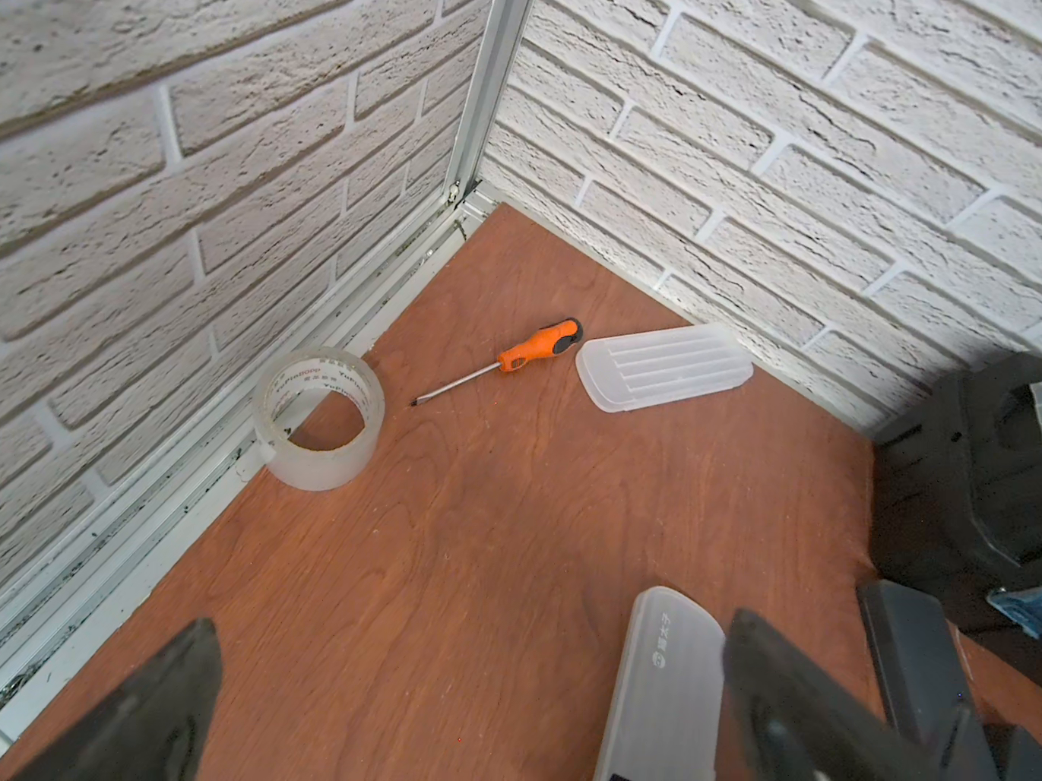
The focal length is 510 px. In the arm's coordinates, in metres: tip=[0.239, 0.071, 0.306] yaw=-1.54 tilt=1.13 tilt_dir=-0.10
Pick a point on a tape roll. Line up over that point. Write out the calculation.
Tape roll: pixel (320, 418)
Going straight down, the gripper lands at: (349, 715)
Offset right in the image ≈ -0.052 m
Offset up in the image ≈ 0.191 m
Image right, in the arm's axes = (cos(yaw), sin(yaw)) = (cos(-1.54), sin(-1.54)) = (0.031, -1.000)
Image up, in the arm's axes = (-sin(yaw), cos(yaw)) = (1.000, 0.031)
Move = offset right × image right + offset up × image up = -0.052 × (0.031, -1.000) + 0.191 × (1.000, 0.031) = (0.189, 0.058) m
Target = tip + move = (0.239, 0.071) + (0.189, 0.058) = (0.428, 0.129) m
Distance to move = √(0.189² + 0.058²) = 0.198 m
Lined up before moving (within 0.02 m)? 0.198 ≥ 0.02, so no
